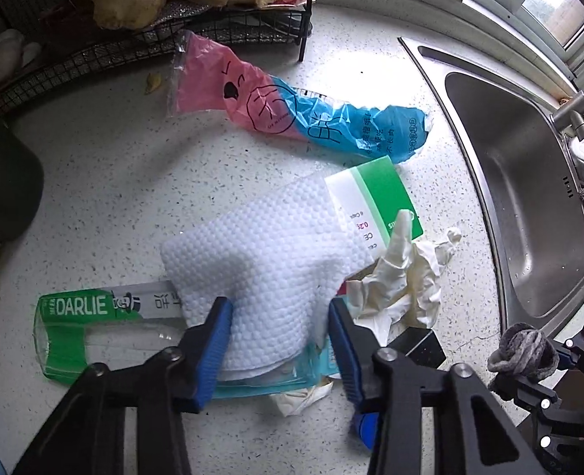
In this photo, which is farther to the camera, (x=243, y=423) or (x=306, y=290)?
(x=243, y=423)

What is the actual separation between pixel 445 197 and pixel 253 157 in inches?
6.31

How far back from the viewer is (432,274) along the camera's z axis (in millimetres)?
146

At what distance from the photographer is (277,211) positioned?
0.129 meters

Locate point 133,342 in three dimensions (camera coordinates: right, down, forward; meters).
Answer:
(-0.100, 0.068, 0.137)

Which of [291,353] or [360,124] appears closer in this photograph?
[291,353]

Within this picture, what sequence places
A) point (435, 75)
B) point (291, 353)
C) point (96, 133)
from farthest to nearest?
point (435, 75)
point (96, 133)
point (291, 353)

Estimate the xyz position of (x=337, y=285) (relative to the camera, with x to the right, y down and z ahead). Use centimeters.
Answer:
(2.1, 2.3, 12.2)

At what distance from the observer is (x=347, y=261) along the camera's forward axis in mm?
125

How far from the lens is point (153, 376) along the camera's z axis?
61 millimetres

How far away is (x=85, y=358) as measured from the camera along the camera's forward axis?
12.4 cm

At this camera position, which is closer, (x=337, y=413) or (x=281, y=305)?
(x=281, y=305)

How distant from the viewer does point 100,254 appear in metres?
0.146

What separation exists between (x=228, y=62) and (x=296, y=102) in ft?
0.181

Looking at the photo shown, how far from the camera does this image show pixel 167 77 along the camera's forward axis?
0.186 meters

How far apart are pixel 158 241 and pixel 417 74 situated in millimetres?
309

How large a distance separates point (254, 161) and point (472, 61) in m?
0.409

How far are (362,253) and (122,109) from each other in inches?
8.66

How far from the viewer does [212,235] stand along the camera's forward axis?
0.125 meters

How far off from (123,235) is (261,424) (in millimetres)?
155

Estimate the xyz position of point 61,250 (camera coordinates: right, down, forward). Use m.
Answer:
(-0.171, 0.011, 0.140)

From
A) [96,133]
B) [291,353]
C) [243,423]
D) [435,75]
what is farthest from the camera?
[435,75]

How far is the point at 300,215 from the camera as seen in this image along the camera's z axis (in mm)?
128
